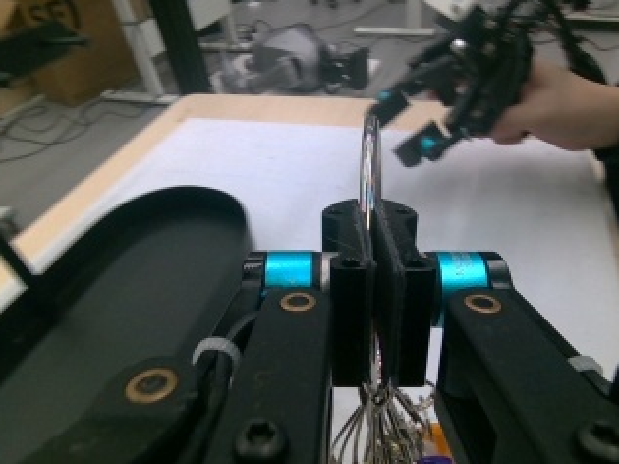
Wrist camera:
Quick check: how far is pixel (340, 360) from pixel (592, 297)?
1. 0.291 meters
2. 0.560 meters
1
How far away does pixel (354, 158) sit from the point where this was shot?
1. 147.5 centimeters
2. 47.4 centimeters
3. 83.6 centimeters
2
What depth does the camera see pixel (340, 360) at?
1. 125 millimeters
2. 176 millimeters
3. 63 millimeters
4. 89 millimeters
4
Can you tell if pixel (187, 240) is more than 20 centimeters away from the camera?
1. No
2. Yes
2
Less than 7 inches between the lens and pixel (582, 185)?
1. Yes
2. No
2
